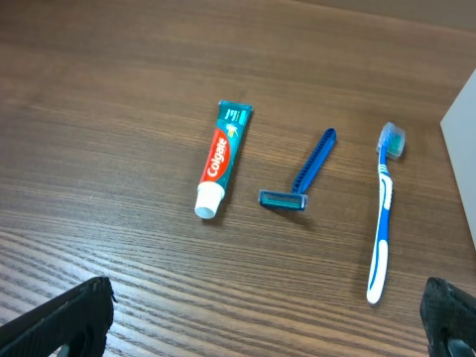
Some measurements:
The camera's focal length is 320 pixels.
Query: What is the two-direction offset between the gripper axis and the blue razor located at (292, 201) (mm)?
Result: 18 mm right; 57 mm down
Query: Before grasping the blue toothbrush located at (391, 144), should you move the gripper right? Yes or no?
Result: Yes
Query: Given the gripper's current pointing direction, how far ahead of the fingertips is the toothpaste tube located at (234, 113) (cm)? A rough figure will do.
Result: 25 cm
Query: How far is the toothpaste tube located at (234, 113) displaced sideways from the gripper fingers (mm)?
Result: 35 mm left
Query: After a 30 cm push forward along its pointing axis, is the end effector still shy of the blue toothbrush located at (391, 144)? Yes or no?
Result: No
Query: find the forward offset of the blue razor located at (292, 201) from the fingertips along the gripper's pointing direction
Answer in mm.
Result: 153 mm
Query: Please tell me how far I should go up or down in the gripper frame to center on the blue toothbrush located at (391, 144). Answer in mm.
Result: 35 mm down
